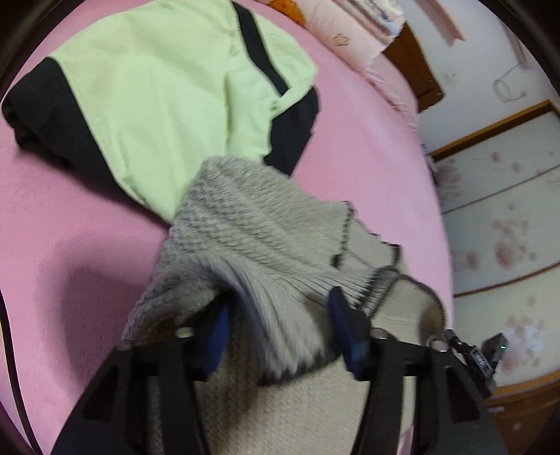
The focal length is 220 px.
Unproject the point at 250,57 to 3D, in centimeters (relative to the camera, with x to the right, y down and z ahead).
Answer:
(-3.2, -19.9, 17.6)

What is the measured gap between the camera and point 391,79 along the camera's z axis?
890 mm

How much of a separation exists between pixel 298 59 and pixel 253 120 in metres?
0.153

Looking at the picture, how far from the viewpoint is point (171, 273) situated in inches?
4.15

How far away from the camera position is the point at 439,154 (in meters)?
1.554

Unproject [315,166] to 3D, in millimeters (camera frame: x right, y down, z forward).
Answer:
(46, -89, 257)

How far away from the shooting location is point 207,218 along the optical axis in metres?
0.129

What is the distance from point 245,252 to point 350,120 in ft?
1.404

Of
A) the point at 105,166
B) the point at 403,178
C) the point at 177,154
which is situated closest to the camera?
the point at 105,166

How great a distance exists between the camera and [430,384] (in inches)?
1.85

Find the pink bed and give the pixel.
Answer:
[70, 228]

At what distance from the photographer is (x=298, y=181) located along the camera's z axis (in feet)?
0.735

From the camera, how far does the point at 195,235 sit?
0.126 metres

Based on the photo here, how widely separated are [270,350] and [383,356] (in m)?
0.062

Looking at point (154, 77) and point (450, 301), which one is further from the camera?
point (450, 301)

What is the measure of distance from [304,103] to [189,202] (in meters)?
0.169

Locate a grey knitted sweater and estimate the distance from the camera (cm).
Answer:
[252, 231], 14.7 cm

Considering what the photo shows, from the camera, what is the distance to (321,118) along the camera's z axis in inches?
12.66

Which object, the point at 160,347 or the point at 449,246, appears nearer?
the point at 160,347
